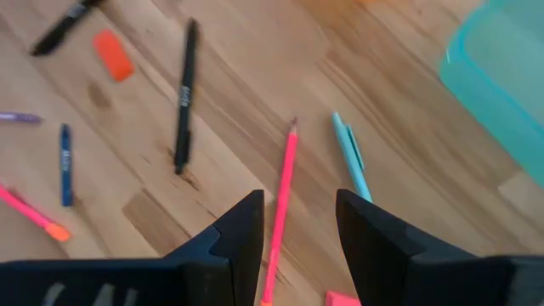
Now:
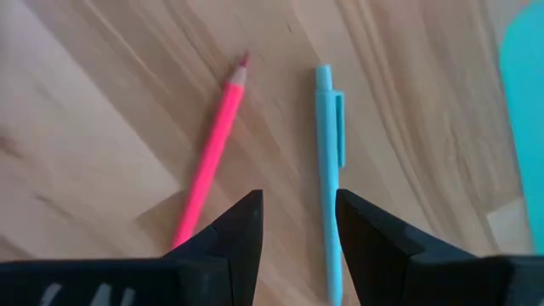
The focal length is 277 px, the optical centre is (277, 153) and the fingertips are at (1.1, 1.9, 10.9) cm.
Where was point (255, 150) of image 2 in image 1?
[310, 169]
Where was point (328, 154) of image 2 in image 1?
[351, 163]
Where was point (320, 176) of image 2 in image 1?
[352, 179]
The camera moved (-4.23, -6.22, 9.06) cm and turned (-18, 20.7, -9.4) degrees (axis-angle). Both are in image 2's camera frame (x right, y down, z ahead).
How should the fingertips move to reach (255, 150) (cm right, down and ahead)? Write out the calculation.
Same point in image 1: (310, 169)
Lens distortion: small
Without the rotation = (310, 169) rotated by (18, -20.7, 9.4) degrees = (212, 76)
Parallax in y = 76 - 150 = -74 px
Pixels from centre = 76 - 153 = -77 px
Depth = (focal length * move down - pixels from centre * move ahead) / parallax = (277 * (-6.22) - (-77) * 9.06) / (-74) = (-1722.94 - (-697.62)) / (-74) = -1025.32 / (-74) = 13.9 cm
Right of the camera = (x - centre x) * depth / focal length = (255 - 277) * 13.9 / 277 = -1.1 cm
Down from the camera = (y - centre y) * depth / focal length = (150 - 153) * 13.9 / 277 = -0.2 cm
Offset = (right, down, depth) - fingertips = (-1.1, -0.2, 13.9) - (1.1, 1.9, 10.9) = (-2.2, -2.1, 3.0) cm
Between the fingers? no
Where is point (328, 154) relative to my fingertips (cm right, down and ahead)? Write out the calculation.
Same point in image 1: (351, 163)
Lens distortion: small
Without the rotation = (351, 163) rotated by (18, -20.7, 9.4) degrees = (254, 78)
Parallax in y = 78 - 154 = -76 px
Pixels from centre = 78 - 153 = -75 px
Depth = (focal length * move down - pixels from centre * move ahead) / parallax = (277 * (-6.22) - (-75) * 9.06) / (-76) = (-1722.94 - (-679.5)) / (-76) = -1043.44 / (-76) = 13.7 cm
Right of the camera = (x - centre x) * depth / focal length = (328 - 277) * 13.7 / 277 = 2.5 cm
Down from the camera = (y - centre y) * depth / focal length = (154 - 153) * 13.7 / 277 = 0.0 cm
Offset = (right, down, depth) - fingertips = (2.5, 0.0, 13.7) - (1.1, 1.9, 10.9) = (1.4, -1.9, 2.8) cm
Between the fingers? no
